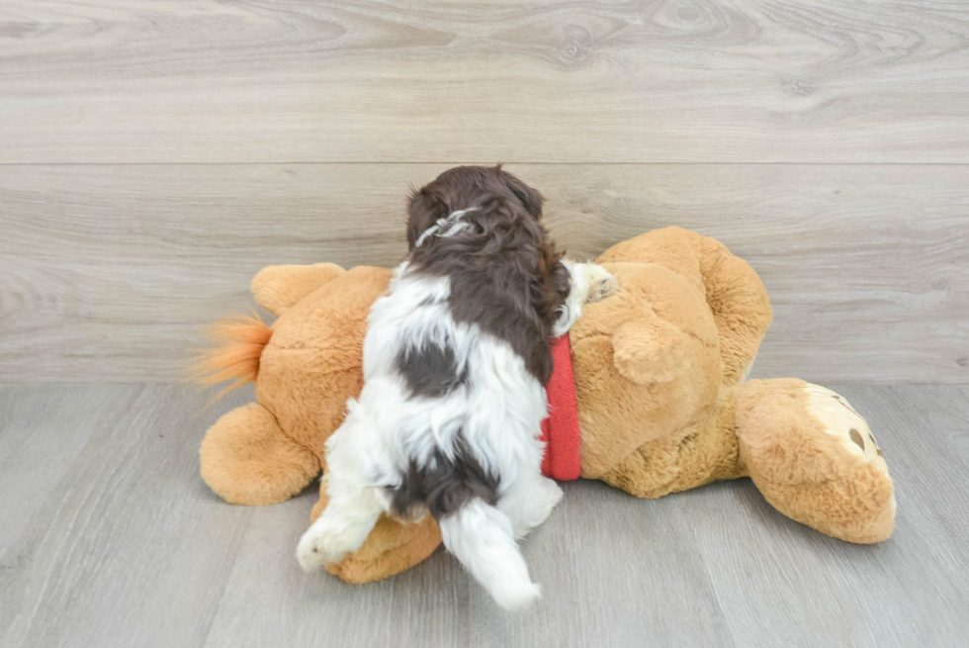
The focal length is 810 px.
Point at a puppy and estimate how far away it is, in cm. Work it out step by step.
Location: (460, 383)
Edges: (448, 549), (504, 172)
Apparent size = √((504 − 448)² + (549 − 172)²) = 381 px
True size ≈ 25.0 cm
Distance = focal length × true size ÷ apparent size = 810 × 25.0 ÷ 381 = 53.1 cm
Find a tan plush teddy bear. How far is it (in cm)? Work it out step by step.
Location: (611, 386)
Edges: (211, 381), (863, 420)
Apparent size = √((863 − 211)² + (420 − 381)²) = 653 px
True size ≈ 49.7 cm
Distance = focal length × true size ÷ apparent size = 810 × 49.7 ÷ 653 = 61.6 cm
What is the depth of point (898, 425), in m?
0.754
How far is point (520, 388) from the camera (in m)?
0.535
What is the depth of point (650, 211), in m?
0.720
